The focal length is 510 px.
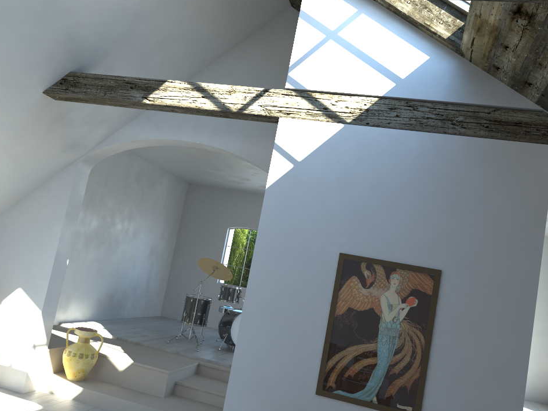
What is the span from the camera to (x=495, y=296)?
3.56 metres

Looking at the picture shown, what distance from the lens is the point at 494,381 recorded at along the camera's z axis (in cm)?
347

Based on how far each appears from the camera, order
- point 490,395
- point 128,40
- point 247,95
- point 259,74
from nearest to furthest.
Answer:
1. point 490,395
2. point 247,95
3. point 128,40
4. point 259,74

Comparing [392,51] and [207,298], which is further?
[207,298]

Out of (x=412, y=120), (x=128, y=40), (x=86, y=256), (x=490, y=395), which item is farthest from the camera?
(x=86, y=256)

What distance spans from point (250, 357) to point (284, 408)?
0.44 metres

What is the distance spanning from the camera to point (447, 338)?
11.8ft

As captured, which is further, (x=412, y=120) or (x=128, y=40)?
(x=128, y=40)

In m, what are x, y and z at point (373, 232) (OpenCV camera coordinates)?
(0.75, 0.20, 3.84)

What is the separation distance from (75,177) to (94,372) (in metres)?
2.42

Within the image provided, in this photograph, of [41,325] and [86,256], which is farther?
[86,256]

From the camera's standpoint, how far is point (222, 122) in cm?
571

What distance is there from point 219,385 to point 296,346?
3.11m

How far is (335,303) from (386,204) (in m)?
0.83

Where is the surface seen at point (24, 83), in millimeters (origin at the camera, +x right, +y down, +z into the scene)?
(-2247, -1099, 4620)

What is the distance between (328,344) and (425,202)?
4.14 feet

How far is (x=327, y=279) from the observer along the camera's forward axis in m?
3.86

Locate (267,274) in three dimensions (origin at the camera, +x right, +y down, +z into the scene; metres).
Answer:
(-0.05, 0.53, 3.98)

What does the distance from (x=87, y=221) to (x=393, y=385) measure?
595cm

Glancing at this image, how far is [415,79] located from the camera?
3964 millimetres

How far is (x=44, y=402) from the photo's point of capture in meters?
5.60

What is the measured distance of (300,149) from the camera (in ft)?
13.4

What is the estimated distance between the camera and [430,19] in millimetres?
3909
